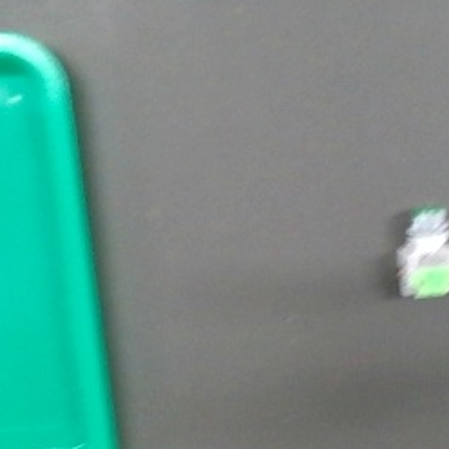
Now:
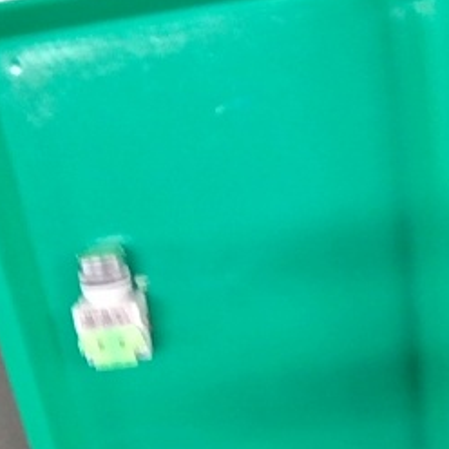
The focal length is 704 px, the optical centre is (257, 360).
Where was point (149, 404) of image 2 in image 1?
out of view
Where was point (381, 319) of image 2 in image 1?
[39, 331]
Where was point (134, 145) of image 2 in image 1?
out of view
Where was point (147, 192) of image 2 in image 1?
out of view
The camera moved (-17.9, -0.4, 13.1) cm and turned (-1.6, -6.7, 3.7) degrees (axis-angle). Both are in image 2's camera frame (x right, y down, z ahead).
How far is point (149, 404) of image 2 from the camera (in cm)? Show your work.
In image 1: out of view, so can't triangulate
Estimated depth ≈ 43.8 cm
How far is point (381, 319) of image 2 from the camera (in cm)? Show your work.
In image 1: (39, 331)
Lens distortion: small
Corrected for the turn = (39, 331) rotated by (1.6, 6.7, -3.7) degrees = (124, 324)
Disparity in x = 124 − 381 = -257 px
Pixels from centre = 124 − 257 = -133 px
Depth = (focal length × move right − pixels from centre × move ahead) ÷ disparity = (704 × (-17.9) − (-133) × 13.1) ÷ (-257) = (-12601.6 − (-1742.3)) ÷ (-257) = -10859.3 ÷ (-257) = 42.3 cm
